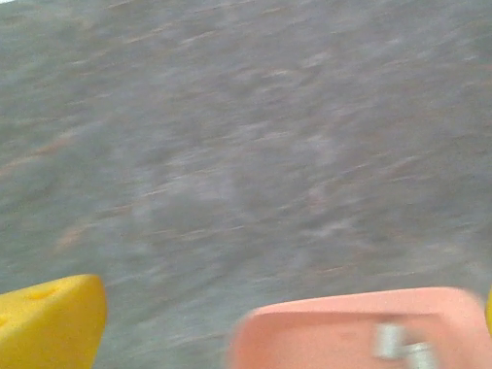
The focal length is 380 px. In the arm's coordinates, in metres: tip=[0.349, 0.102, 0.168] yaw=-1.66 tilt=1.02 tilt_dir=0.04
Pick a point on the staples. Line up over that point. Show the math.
Staples: pixel (389, 341)
Where the gripper would land: (352, 345)
Gap right in the picture ~ 0.021 m
Gap up in the picture ~ 0.001 m
Picture right, in the arm's axes = (cos(yaw), sin(yaw)) = (cos(-1.66), sin(-1.66)) = (-0.089, -0.996)
Picture up, in the arm's axes = (-sin(yaw), cos(yaw)) = (0.996, -0.089)
Move = gap right * picture right + gap up * picture up = 0.021 * (-0.089, -0.996) + 0.001 * (0.996, -0.089) = (-0.001, -0.021) m
Goal = tip + move = (0.349, 0.102) + (-0.001, -0.021) = (0.348, 0.081) m
Length of the move = sqrt((-0.001)**2 + (-0.021)**2) = 0.021 m
Lined up already (within 0.02 m)? 0.021 >= 0.02, so no
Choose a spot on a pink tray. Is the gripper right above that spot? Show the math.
Pink tray: pixel (311, 345)
Where the gripper would land: (352, 345)
Gap right in the picture ~ -0.024 m
Gap up in the picture ~ 0.001 m
Picture right, in the arm's axes = (cos(yaw), sin(yaw)) = (cos(-1.66), sin(-1.66)) = (-0.089, -0.996)
Picture up, in the arm's axes = (-sin(yaw), cos(yaw)) = (0.996, -0.089)
Move = gap right * picture right + gap up * picture up = -0.024 * (-0.089, -0.996) + 0.001 * (0.996, -0.089) = (0.003, 0.024) m
Goal = tip + move = (0.349, 0.102) + (0.003, 0.024) = (0.352, 0.126) m
Length of the move = sqrt(0.003**2 + 0.024**2) = 0.024 m
Lined up (within 0.02 m)? 0.024 >= 0.02, so no
